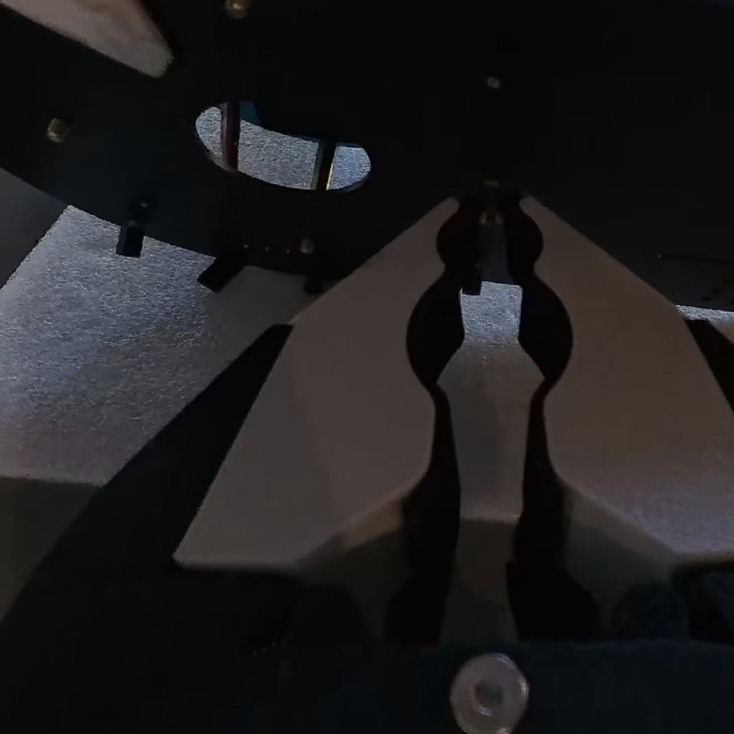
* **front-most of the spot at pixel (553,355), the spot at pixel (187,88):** The spot at pixel (553,355)
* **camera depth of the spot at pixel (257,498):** 7.8 cm
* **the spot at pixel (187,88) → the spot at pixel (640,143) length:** 9.4 cm
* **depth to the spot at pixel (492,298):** 21.5 cm
